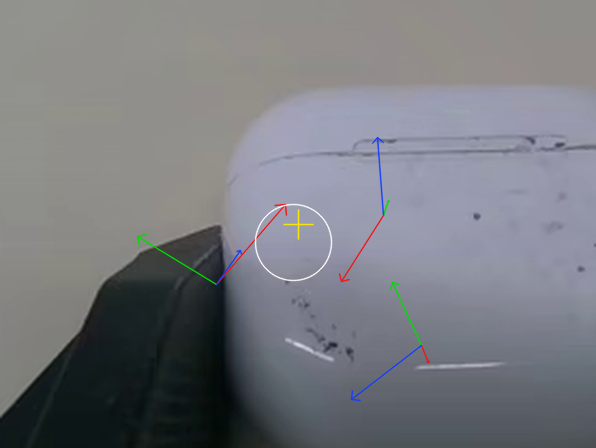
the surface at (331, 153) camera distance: 0.089 meters
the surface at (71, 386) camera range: 0.068 meters
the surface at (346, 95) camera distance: 0.098 meters
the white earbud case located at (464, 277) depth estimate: 0.080 meters
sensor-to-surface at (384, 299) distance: 0.080 meters
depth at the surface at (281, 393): 0.082 meters
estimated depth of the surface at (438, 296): 0.079 meters
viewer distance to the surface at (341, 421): 0.080 meters
